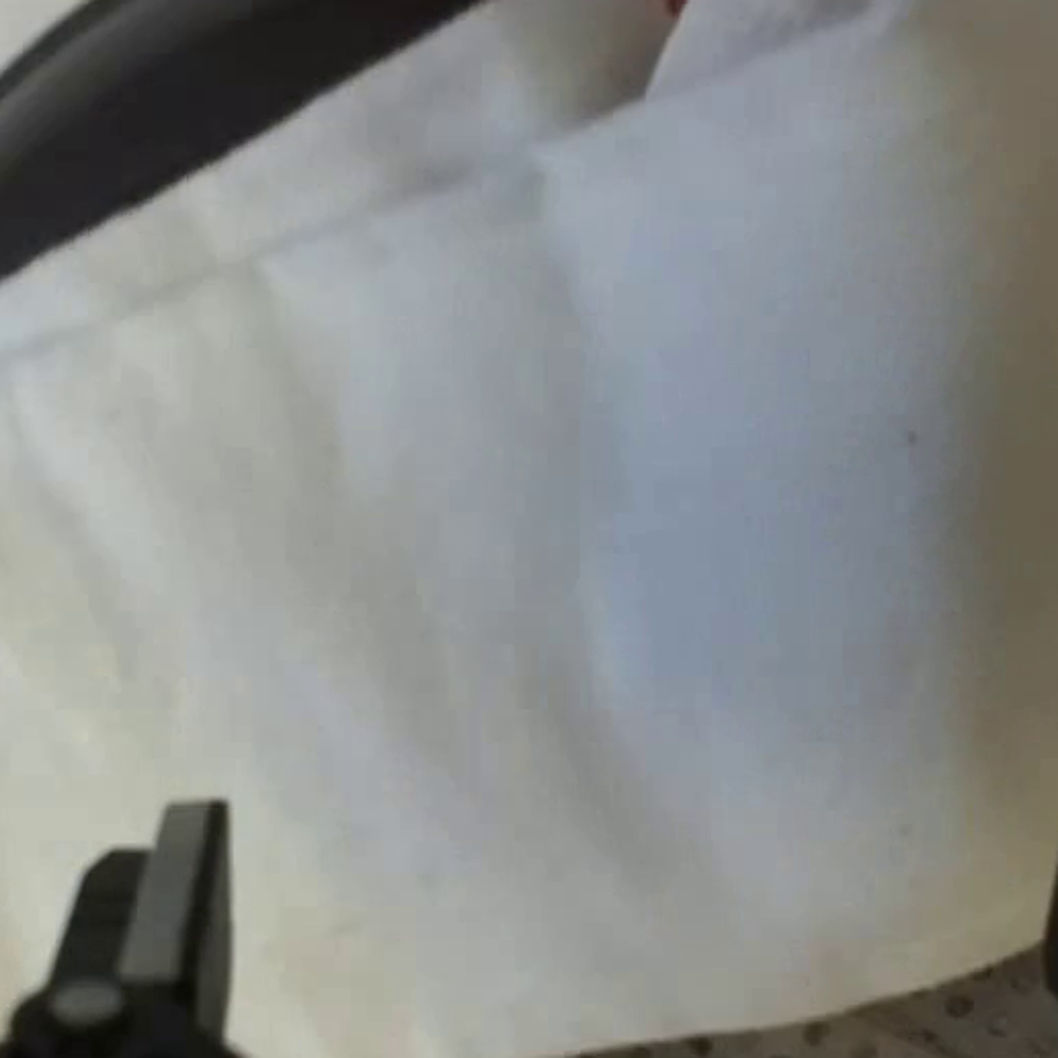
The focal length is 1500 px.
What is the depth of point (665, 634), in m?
0.22
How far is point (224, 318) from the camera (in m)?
0.22
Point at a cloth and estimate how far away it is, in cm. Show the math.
Pixel: (765, 501)
Edge pixels: (569, 134), (945, 977)
Size in the image = sqrt((945 - 569)**2 + (977 - 134)**2) = 923 px
Actual size ~ 13.2 cm
Distance from the camera = focal length * actual size / size in the image = 1500 * 13.2 / 923 = 21.5 cm
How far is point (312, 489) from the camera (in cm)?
22.9
